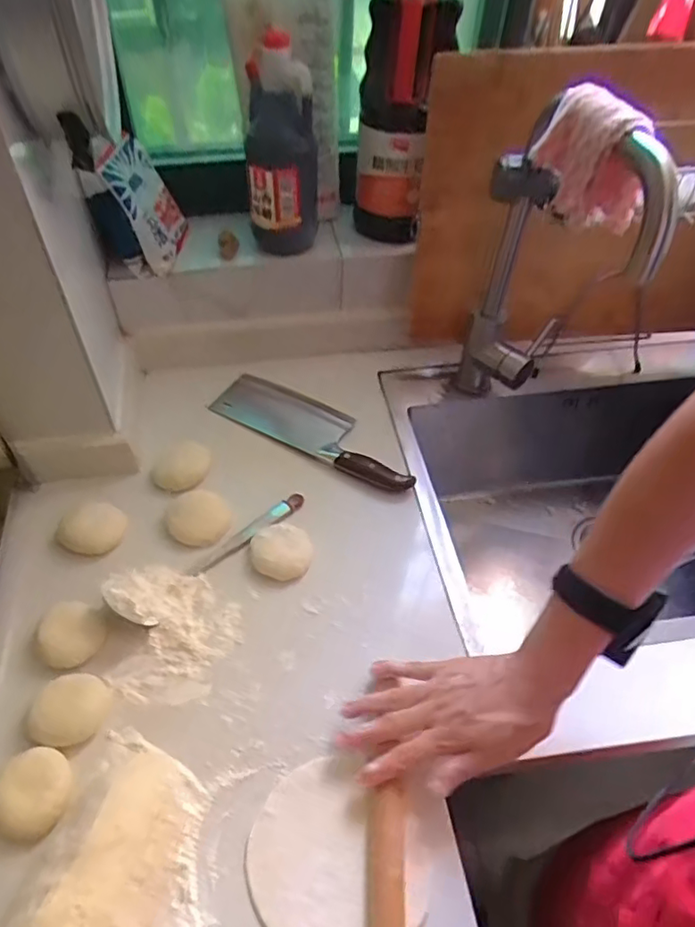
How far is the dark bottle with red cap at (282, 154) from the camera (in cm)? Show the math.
Opposite edges: (282, 29), (280, 256)
Real size ≈ 26.2 cm
Size in the image = √((282 − 280)² + (256 − 29)²) = 227 px
Focal length ≈ 590 px
Distance from the camera = focal length × real size / size in the image = 590 × 26.2 / 227 = 68.1 cm
